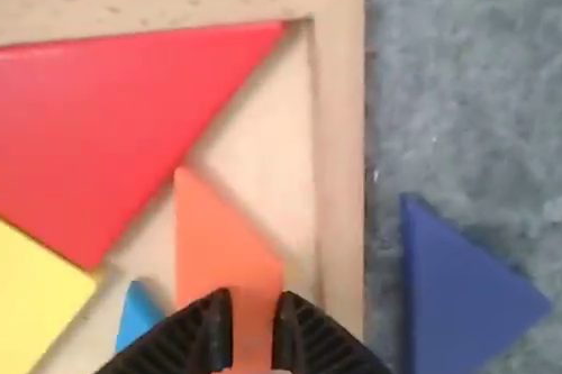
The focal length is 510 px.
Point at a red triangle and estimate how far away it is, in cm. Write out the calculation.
Pixel: (60, 134)
Endpoints: (87, 40), (107, 249)
Span in pixels = sqrt((107 - 87)^2 + (249 - 40)^2) = 210 px
Physical span: about 4.9 cm
Distance = focal length * physical span / span in pixels = 510 * 4.9 / 210 = 11.9 cm
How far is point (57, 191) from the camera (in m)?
0.12
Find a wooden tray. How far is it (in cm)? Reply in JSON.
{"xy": [281, 151], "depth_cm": 12.4}
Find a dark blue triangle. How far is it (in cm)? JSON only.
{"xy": [469, 306], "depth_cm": 13.4}
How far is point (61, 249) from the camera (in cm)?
12.7
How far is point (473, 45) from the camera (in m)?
0.11
